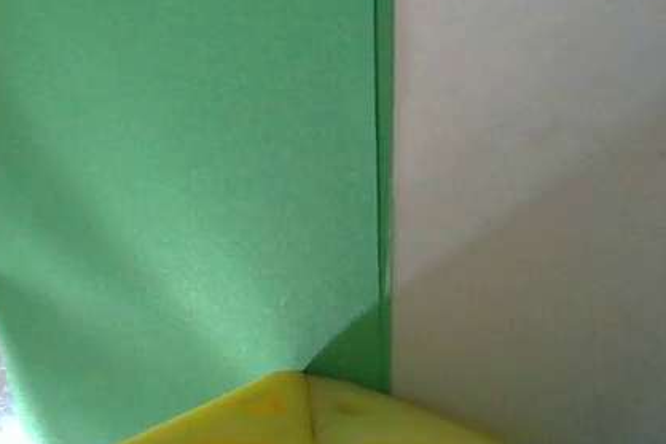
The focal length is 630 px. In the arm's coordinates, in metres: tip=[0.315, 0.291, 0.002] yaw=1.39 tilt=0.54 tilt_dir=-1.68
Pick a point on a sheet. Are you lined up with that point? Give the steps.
Sheet: at (155, 83)
Spot straight below the gripper: (318, 401)
Offset right in the image ≈ -0.023 m
Offset up in the image ≈ 0.048 m
Image right, in the arm's axes = (cos(yaw), sin(yaw)) = (cos(1.39), sin(1.39)) = (0.180, 0.984)
Image up, in the arm's axes = (-sin(yaw), cos(yaw)) = (-0.984, 0.180)
Move = offset right × image right + offset up × image up = -0.023 × (0.180, 0.984) + 0.048 × (-0.984, 0.180) = (-0.051, -0.014) m
Goal = tip + move = (0.315, 0.291) + (-0.051, -0.014) = (0.264, 0.277) m
Length of the move = √((-0.051)² + (-0.014)²) = 0.053 m
Lined up (within 0.02 m)? 0.053 ≥ 0.02, so no
